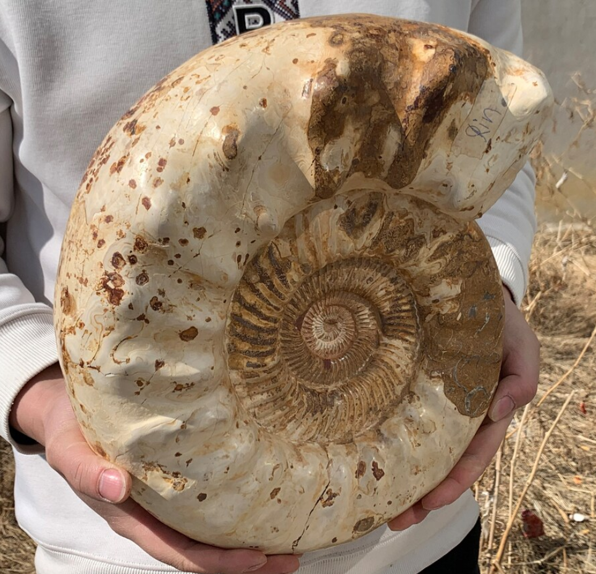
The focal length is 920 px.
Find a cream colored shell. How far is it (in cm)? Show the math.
Pixel: (296, 274)
Edge pixels: (181, 530), (411, 23)
Size in pixels = √((411 - 181)² + (530 - 23)²) = 557 px
Actual size ≈ 32.0 cm
Depth = focal length · actual size / size in pixels = 920 · 32.0 / 557 = 52.9 cm
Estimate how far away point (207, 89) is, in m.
0.491
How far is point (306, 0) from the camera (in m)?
0.613
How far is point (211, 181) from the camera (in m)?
0.490
